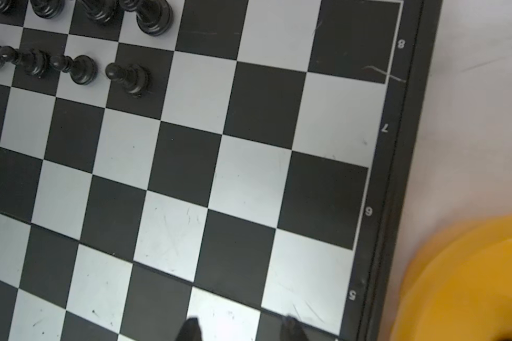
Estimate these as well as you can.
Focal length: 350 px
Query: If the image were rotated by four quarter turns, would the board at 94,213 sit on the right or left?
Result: left
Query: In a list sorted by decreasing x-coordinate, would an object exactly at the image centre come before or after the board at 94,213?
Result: before
